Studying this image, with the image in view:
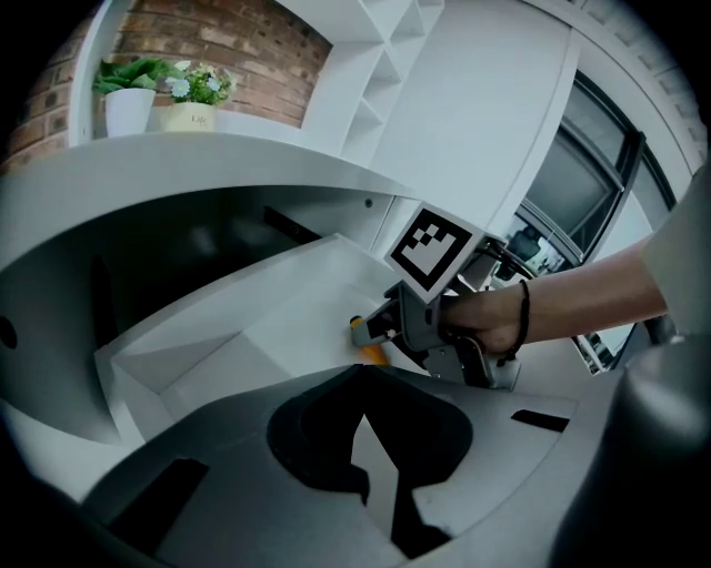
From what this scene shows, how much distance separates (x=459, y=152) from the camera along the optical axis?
75.1 centimetres

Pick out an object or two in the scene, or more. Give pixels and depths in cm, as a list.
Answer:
- drawer (256, 322): 19.6 cm
- screwdriver (369, 351): 21.6 cm

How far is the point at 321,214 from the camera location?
317 millimetres

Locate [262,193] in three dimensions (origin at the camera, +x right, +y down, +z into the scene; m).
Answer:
(-0.240, -0.226, 0.359)

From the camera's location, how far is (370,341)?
192 mm

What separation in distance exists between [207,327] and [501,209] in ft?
4.265

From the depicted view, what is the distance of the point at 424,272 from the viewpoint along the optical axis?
0.119m

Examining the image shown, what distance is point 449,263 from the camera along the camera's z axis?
0.106 metres

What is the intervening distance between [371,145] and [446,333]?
91.7 cm

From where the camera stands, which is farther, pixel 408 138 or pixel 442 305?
pixel 408 138

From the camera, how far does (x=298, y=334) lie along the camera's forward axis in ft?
0.696

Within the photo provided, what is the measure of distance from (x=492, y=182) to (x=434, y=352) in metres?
1.157

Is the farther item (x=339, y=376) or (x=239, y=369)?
(x=239, y=369)

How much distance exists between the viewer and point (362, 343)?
0.206m

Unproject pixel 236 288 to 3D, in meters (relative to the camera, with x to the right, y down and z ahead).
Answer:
(-0.118, 0.005, 0.141)

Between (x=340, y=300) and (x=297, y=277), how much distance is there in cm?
8.8

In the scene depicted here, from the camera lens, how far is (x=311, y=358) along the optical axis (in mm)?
195

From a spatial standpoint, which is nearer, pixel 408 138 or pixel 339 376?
pixel 339 376
